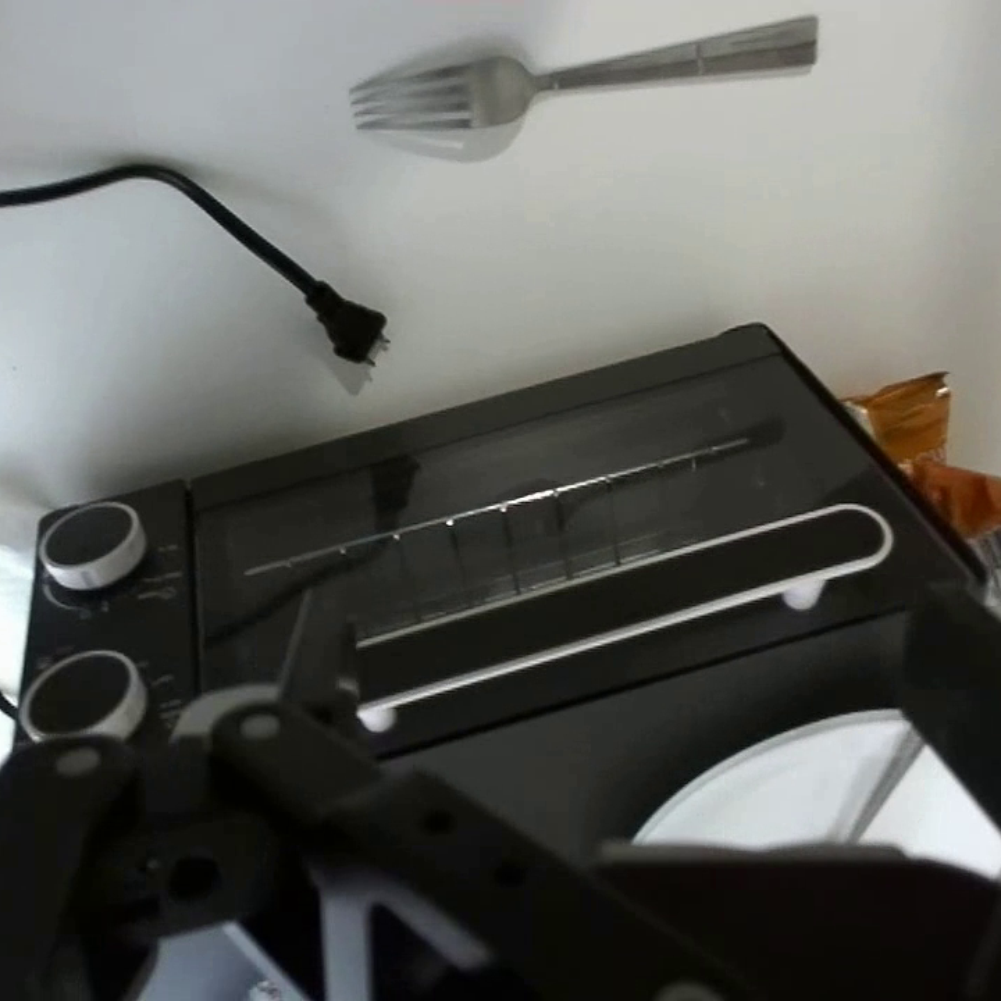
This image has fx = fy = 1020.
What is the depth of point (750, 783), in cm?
35.9
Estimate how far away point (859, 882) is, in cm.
9.3
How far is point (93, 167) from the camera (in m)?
0.428
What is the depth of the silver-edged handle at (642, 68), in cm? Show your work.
True size ≈ 12.7 cm
Opposite edges: (544, 85), (817, 39)
Apparent size = √((817 − 544)² + (85 − 39)²) = 277 px
Depth = focal length × true size ÷ apparent size = 1020 × 12.7 ÷ 277 = 46.8 cm
